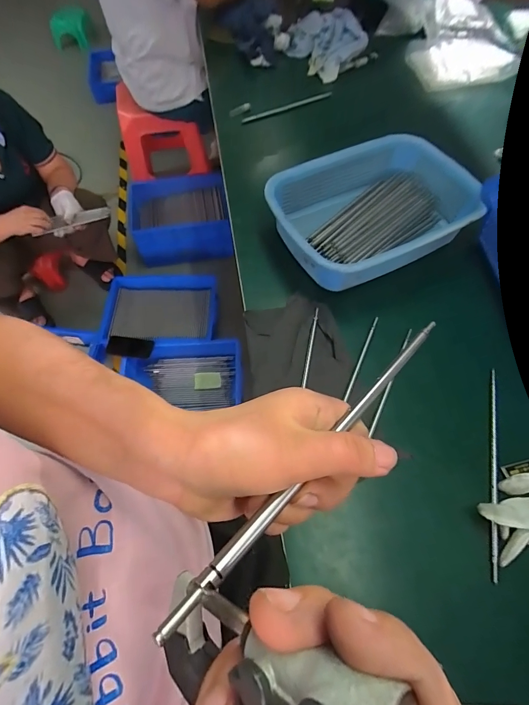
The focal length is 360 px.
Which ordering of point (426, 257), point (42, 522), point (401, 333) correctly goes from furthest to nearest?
1. point (426, 257)
2. point (401, 333)
3. point (42, 522)

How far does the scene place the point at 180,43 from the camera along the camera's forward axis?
3.358 feet

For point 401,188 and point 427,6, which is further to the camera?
point 427,6

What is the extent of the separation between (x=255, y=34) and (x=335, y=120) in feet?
0.978

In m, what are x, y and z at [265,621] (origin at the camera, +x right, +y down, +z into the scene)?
(0.000, 0.074, 0.100)

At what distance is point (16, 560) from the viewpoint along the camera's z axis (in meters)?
0.150

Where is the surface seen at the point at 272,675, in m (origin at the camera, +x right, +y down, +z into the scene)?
(0.002, 0.089, 0.100)

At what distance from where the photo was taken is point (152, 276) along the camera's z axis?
4.602 feet

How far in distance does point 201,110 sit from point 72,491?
1.343 m

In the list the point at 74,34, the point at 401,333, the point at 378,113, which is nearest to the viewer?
the point at 401,333

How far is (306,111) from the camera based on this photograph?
2.766 feet

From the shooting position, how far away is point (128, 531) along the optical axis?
0.242 metres

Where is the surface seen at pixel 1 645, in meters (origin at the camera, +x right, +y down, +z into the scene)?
(-0.099, 0.110, 0.136)

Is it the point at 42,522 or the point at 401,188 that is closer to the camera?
the point at 42,522

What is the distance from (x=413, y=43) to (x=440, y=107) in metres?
0.185

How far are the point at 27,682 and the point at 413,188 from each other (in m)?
0.762

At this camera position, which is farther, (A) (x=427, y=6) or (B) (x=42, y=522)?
(A) (x=427, y=6)

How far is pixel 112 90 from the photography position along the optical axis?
1.895 m

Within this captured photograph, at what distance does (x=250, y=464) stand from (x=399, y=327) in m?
0.470

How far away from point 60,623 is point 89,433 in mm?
83

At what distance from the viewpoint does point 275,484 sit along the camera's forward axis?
0.157m

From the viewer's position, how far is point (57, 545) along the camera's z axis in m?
0.177

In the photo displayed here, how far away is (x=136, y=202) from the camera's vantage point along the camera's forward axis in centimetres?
158.6
